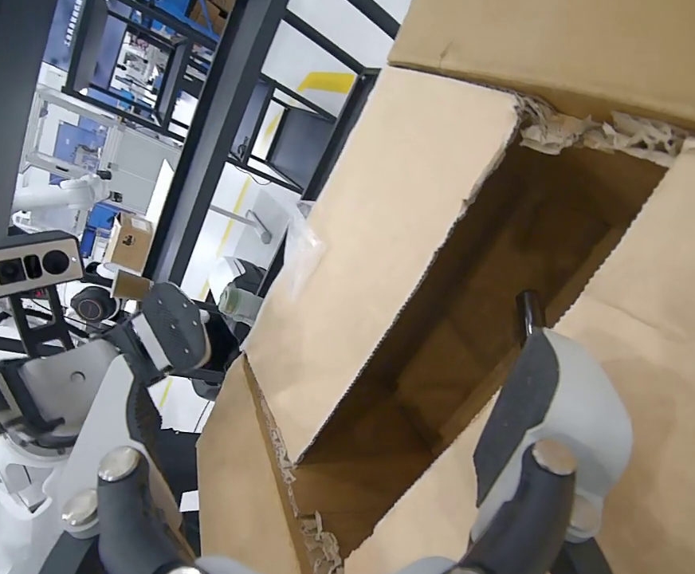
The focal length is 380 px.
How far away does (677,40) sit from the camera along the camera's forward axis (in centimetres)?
11.5

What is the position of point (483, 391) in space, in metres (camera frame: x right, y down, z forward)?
(0.107, 0.089, 0.309)

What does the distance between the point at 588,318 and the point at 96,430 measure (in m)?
0.14

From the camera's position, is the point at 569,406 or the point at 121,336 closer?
the point at 569,406

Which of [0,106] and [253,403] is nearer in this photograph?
[253,403]

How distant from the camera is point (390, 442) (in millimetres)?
301

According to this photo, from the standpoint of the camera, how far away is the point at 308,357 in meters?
0.24

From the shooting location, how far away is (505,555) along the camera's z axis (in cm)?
5.9

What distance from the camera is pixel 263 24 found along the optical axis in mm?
619

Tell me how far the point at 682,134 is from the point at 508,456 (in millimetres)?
111

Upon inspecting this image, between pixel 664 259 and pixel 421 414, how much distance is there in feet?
0.89

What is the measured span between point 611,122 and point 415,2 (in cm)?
15.0

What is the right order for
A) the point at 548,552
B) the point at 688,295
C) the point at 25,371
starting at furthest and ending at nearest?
1. the point at 25,371
2. the point at 688,295
3. the point at 548,552

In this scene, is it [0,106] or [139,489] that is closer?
[139,489]

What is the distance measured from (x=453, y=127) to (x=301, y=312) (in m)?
0.14

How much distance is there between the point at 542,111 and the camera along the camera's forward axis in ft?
0.53

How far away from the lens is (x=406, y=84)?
8.95 inches

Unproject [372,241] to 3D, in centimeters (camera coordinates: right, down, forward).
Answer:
(1.1, -2.1, 21.8)

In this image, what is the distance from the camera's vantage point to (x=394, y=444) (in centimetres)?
30.2

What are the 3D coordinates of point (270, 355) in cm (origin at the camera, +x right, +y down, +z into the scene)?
(-6.0, 5.6, 28.3)

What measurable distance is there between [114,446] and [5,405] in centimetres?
24.4

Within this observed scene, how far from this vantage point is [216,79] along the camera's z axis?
860mm

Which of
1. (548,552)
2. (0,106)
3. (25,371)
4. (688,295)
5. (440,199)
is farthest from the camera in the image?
(0,106)
